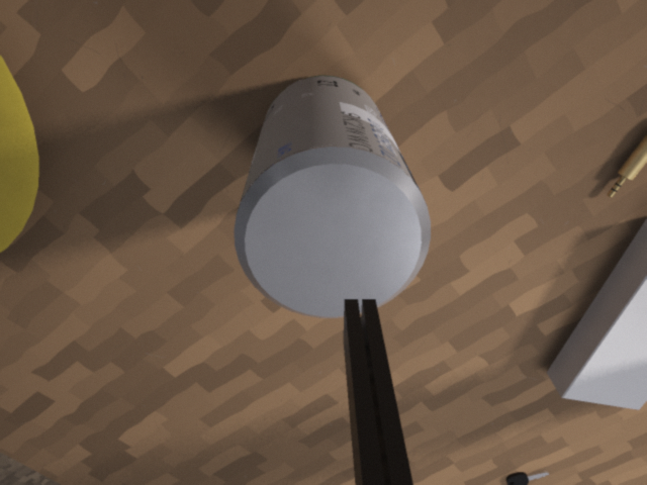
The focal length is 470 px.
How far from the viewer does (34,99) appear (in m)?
0.245

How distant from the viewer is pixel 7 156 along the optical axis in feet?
0.812

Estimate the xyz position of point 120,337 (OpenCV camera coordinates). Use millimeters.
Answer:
(-142, 67, 327)

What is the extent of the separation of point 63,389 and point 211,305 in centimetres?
14.2

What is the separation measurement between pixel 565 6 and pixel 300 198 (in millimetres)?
184

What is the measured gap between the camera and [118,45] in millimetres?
233

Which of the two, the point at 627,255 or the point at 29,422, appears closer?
the point at 627,255

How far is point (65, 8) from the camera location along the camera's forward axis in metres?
0.224

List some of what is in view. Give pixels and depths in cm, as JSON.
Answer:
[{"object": "plug", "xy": [631, 166], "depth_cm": 26.5}, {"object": "key", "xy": [524, 477], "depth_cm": 41.7}, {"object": "can", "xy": [329, 203], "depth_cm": 14.5}, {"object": "box", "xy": [611, 338], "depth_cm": 30.6}]

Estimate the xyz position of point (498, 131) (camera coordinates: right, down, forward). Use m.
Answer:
(0.098, -0.062, 0.261)

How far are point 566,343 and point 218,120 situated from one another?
0.937ft

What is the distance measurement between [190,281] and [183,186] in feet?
0.220

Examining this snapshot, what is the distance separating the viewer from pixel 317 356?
0.341m

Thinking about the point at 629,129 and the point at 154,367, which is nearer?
the point at 629,129

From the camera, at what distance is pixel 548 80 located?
248mm

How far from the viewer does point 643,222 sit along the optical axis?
29.3 centimetres

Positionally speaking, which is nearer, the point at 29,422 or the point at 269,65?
the point at 269,65

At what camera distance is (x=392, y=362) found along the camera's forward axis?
1.136ft
